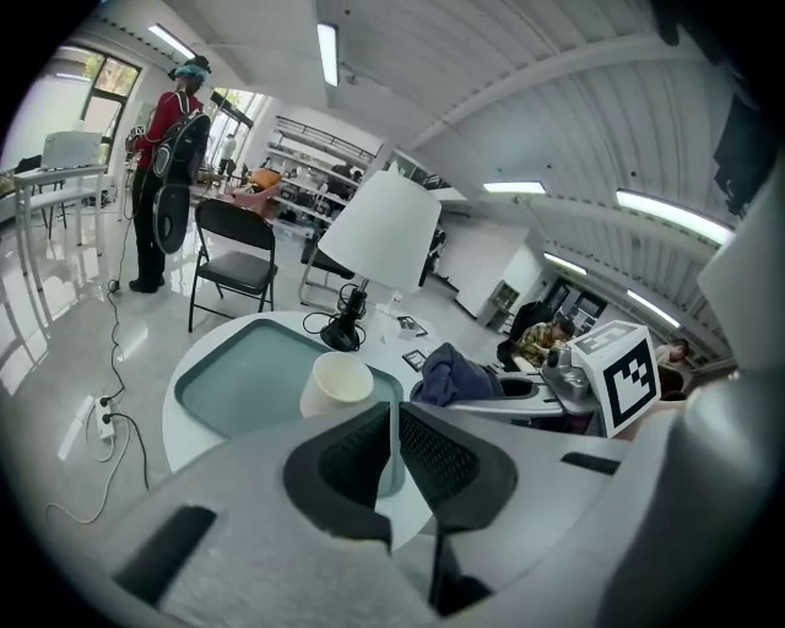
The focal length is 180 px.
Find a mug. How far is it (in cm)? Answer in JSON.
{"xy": [339, 383], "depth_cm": 23.4}
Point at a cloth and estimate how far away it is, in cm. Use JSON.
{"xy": [450, 378], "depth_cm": 16.7}
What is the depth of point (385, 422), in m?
0.099
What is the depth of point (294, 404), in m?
0.248
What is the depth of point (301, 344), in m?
0.359
